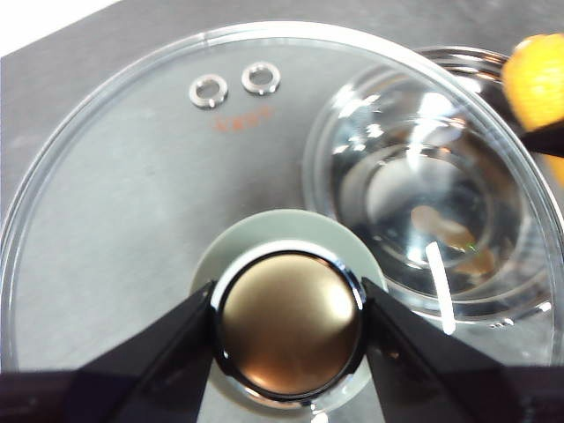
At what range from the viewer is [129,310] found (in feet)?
1.584

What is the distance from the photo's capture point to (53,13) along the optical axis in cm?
59.8

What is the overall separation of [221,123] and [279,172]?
11.0 centimetres

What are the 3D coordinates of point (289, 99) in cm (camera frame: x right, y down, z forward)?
(0.1, -15.2, 53.7)

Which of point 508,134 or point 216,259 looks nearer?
point 216,259

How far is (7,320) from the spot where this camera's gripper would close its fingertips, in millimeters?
133

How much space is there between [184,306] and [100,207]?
474 mm

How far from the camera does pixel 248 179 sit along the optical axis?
1.683 feet

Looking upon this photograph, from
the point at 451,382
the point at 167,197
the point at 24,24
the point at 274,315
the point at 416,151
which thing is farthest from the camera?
the point at 24,24

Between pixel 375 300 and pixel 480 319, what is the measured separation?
0.253 meters

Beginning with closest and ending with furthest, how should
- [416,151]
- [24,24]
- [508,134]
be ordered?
1. [508,134]
2. [416,151]
3. [24,24]

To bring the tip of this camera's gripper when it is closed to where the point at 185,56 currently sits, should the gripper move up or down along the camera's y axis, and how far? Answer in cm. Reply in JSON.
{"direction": "up", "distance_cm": 11.9}

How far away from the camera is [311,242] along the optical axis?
0.118 metres

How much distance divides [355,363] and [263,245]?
0.042m

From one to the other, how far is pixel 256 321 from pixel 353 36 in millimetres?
181

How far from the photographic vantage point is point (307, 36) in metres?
0.234

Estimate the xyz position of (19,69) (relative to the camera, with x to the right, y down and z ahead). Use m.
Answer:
(-0.415, -0.221, 0.619)

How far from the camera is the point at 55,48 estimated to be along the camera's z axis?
2.035ft

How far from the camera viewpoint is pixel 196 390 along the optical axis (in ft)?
0.371

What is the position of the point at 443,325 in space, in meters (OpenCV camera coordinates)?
(0.125, 0.091, 0.323)

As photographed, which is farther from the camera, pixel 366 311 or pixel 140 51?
pixel 140 51

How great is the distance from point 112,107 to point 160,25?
1.512 feet

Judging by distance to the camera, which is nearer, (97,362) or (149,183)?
(97,362)

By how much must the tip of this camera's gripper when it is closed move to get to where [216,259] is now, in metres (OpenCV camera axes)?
(-0.025, -0.014, 0.009)

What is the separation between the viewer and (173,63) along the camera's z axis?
0.229m

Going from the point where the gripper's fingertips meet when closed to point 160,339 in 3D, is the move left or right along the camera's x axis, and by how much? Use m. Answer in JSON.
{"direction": "left", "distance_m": 0.030}

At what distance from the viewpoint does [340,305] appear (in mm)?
114
